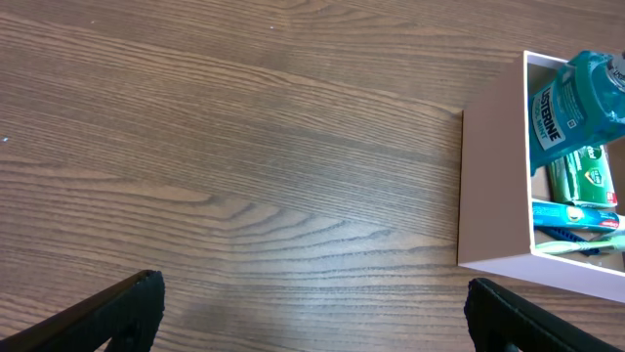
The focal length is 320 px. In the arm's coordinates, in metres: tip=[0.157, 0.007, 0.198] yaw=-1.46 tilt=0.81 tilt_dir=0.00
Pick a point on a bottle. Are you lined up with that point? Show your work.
Bottle: pixel (576, 108)
Where the gripper would land, going straight down: (284, 292)
Error right in the picture ≈ 0.218 m
Error up in the picture ≈ 0.137 m
Picture right, in the arm's axes = (cos(yaw), sin(yaw)) = (cos(-1.46), sin(-1.46)) = (0.111, -0.994)
Picture up, in the arm's axes = (-sin(yaw), cos(yaw)) = (0.994, 0.111)
Move = error right × picture right + error up × picture up = 0.218 × (0.111, -0.994) + 0.137 × (0.994, 0.111) = (0.160, -0.201) m
New position = tip + move = (0.157, 0.007) + (0.160, -0.201) = (0.317, -0.194) m
Distance to move = √(0.160² + (-0.201)²) = 0.257 m
Lined up (within 0.02 m)? 0.257 ≥ 0.02, so no
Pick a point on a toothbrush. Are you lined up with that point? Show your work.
Toothbrush: pixel (557, 247)
Where the gripper would land, going straight down: (284, 292)
Error right in the picture ≈ 0.282 m
Error up in the picture ≈ 0.046 m
Picture right, in the arm's axes = (cos(yaw), sin(yaw)) = (cos(-1.46), sin(-1.46)) = (0.111, -0.994)
Picture up, in the arm's axes = (-sin(yaw), cos(yaw)) = (0.994, 0.111)
Move = error right × picture right + error up × picture up = 0.282 × (0.111, -0.994) + 0.046 × (0.994, 0.111) = (0.077, -0.275) m
New position = tip + move = (0.157, 0.007) + (0.077, -0.275) = (0.234, -0.268) m
Distance to move = √(0.077² + (-0.275)²) = 0.286 m
Lined up (within 0.02 m)? 0.286 ≥ 0.02, so no
